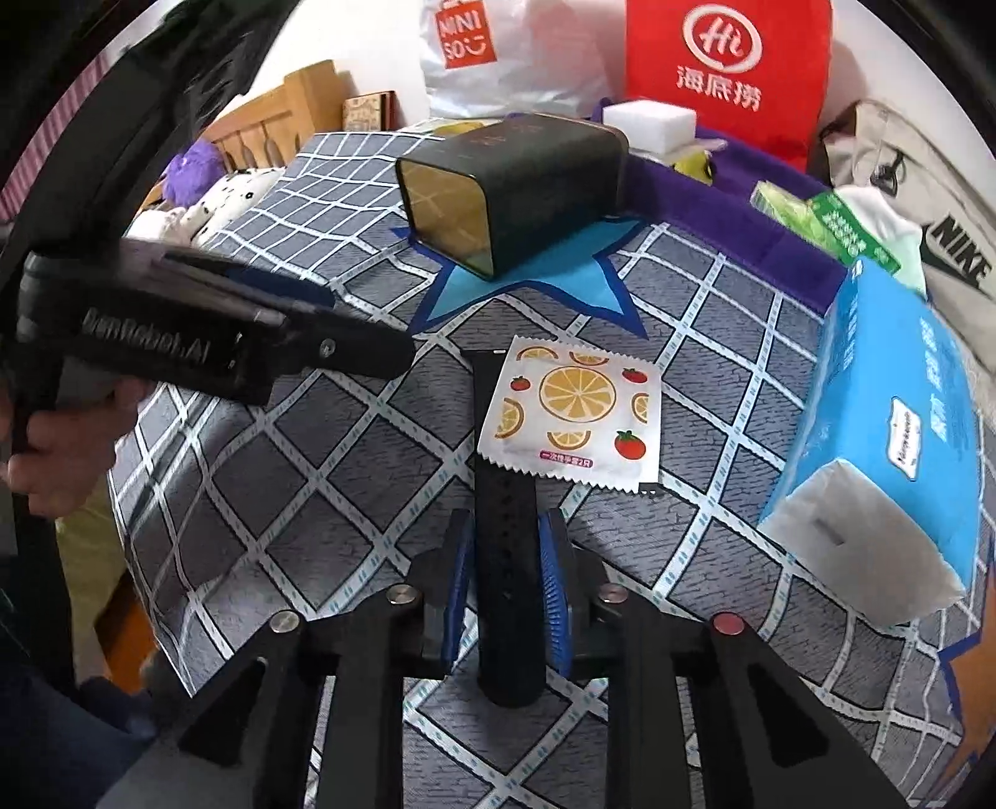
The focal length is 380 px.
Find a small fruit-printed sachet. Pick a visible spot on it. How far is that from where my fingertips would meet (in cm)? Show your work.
Where the fingertips would meet: at (508, 528), depth ≈ 12.9 cm
Small fruit-printed sachet: at (572, 411), depth ≈ 14.1 cm
Forward = object depth − fingertip depth = 14.1 − 12.9 = 1.2 cm
Right of the fingertips ≈ 2.4 cm
Down from the fingertips ≈ -4.1 cm
Total distance = √(forward² + right² + down²) = √(1.2² + 2.4² + (-4.1)²) = 4.9 cm
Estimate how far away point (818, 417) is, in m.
0.104
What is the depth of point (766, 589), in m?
0.102
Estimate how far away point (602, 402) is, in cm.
14.2
